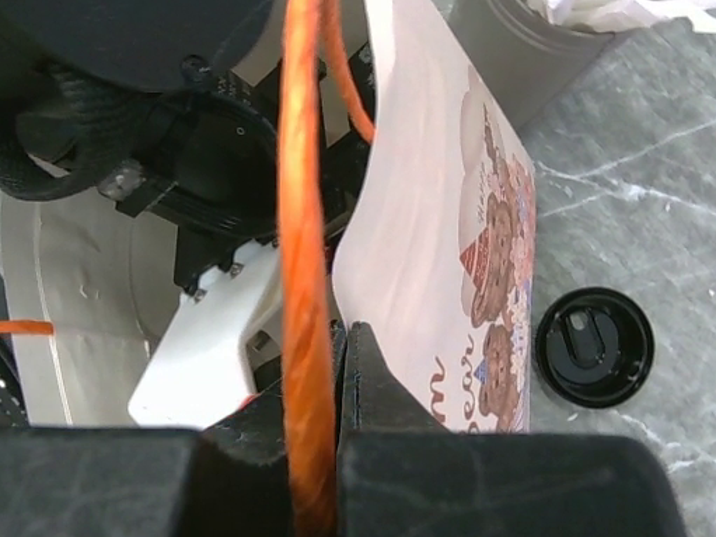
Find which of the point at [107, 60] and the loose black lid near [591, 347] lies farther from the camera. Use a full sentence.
For the point at [107, 60] versus the loose black lid near [591, 347], the deeper object is the loose black lid near [591, 347].
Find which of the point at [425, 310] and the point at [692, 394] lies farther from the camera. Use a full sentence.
For the point at [425, 310] versus the point at [692, 394], the deeper object is the point at [692, 394].
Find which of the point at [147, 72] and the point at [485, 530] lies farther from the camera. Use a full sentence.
For the point at [147, 72] versus the point at [485, 530], the deeper object is the point at [147, 72].
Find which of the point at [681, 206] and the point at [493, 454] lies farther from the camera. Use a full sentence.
For the point at [681, 206] versus the point at [493, 454], the deeper object is the point at [681, 206].
